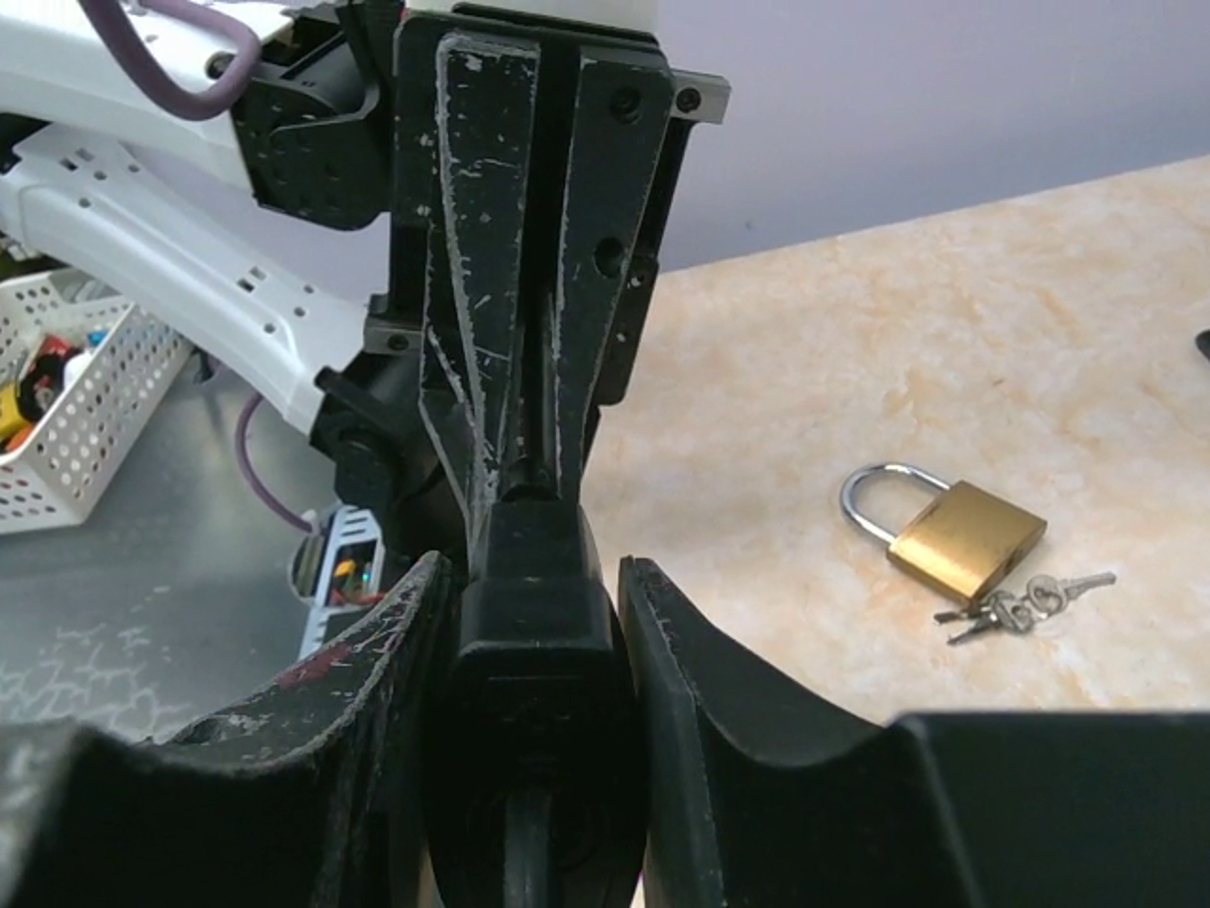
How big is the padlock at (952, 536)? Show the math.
Physical span: about 10.3 cm
Opposite edges: (844, 482), (1013, 567)
Apparent span = sqrt((1013 - 844)^2 + (567 - 482)^2) = 189 px
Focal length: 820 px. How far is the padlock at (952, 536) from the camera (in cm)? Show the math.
Depth = focal length * physical span / apparent span = 820 * 10.3 / 189 = 44.7 cm
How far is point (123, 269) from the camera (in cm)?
40.9
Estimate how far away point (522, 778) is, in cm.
9.9
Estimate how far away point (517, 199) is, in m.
0.18
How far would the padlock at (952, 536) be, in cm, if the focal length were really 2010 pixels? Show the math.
Depth = focal length * physical span / apparent span = 2010 * 10.3 / 189 = 109.5 cm
